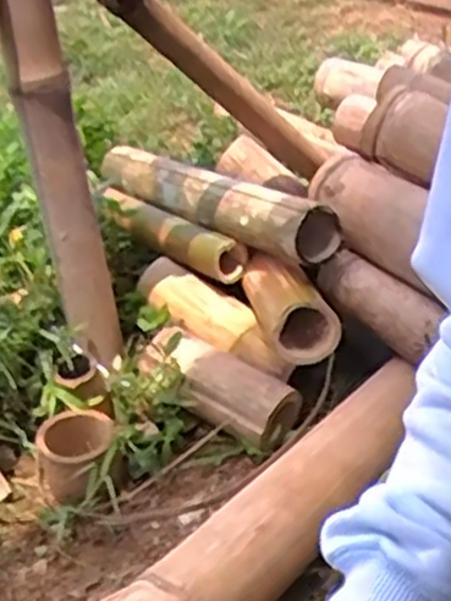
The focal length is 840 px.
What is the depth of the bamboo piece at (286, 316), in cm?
96.0
